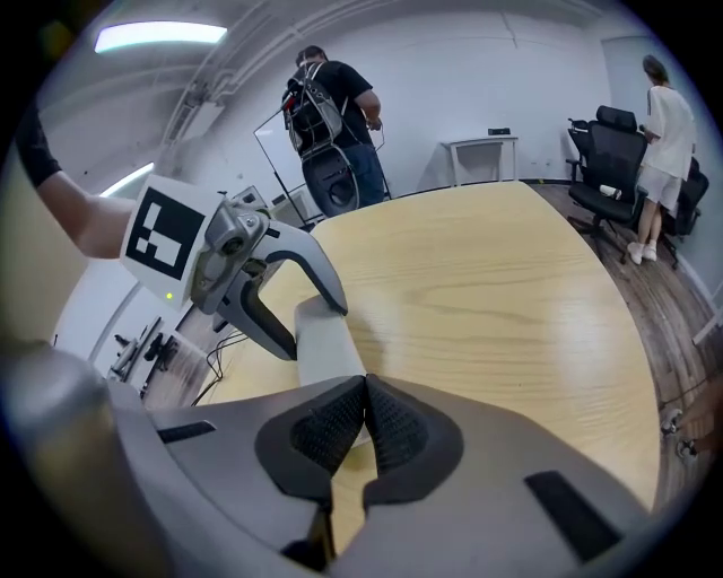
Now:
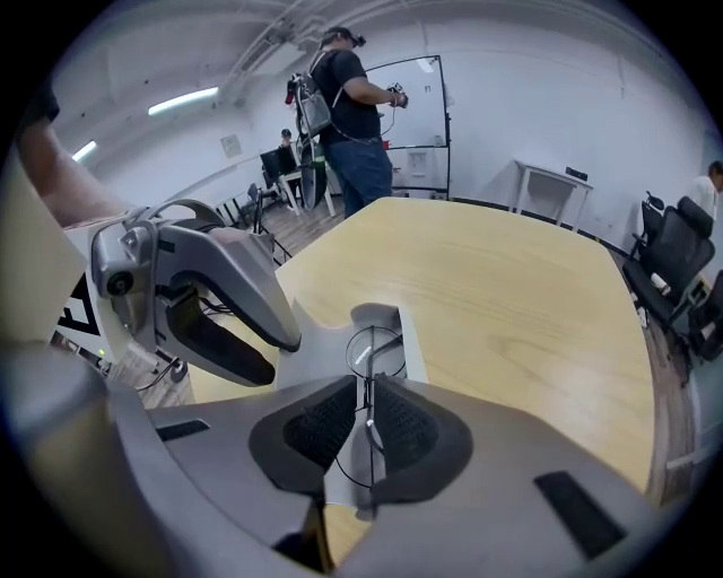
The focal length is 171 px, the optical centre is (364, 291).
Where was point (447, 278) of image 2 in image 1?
[370, 266]
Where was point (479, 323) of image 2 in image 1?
[396, 289]
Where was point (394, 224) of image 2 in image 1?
[330, 241]
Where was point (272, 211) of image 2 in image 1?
hidden
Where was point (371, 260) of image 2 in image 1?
hidden
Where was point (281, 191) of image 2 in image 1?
hidden
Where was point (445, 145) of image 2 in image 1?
hidden
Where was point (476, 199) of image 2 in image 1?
[417, 191]
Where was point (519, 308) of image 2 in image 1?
[430, 265]
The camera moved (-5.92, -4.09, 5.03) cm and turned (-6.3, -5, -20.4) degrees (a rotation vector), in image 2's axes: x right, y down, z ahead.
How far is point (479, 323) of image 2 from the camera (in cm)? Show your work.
Same point in image 1: (396, 289)
Lens distortion: too large to triangulate
Depth: about 15.9 cm
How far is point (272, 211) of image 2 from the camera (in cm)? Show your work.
Same point in image 1: hidden, so can't triangulate
Depth: about 396.1 cm
